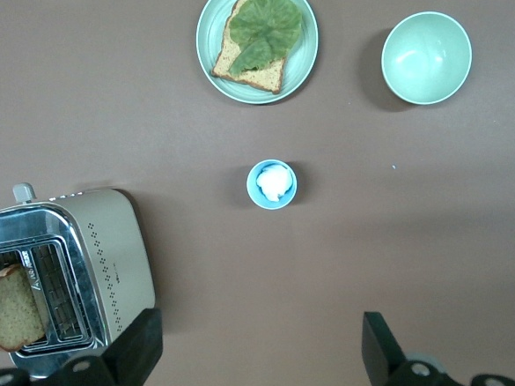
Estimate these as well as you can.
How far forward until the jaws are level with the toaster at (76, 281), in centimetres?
29.0 cm

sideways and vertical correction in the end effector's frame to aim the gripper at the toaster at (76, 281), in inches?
left 10.8 in; down 2.9 in

